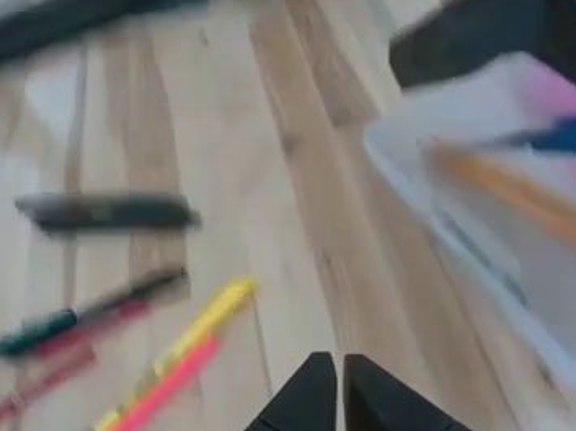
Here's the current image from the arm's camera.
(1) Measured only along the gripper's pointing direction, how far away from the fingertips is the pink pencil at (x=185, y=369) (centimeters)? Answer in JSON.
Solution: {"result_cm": 19.6}
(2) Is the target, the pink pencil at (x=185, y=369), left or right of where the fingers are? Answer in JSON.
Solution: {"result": "left"}
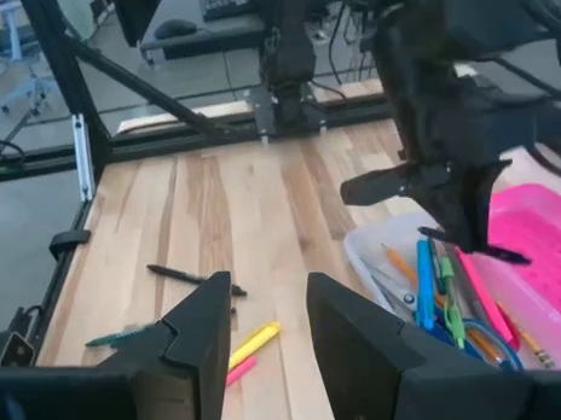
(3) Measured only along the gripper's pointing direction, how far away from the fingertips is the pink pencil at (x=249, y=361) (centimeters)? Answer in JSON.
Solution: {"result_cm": 22.6}
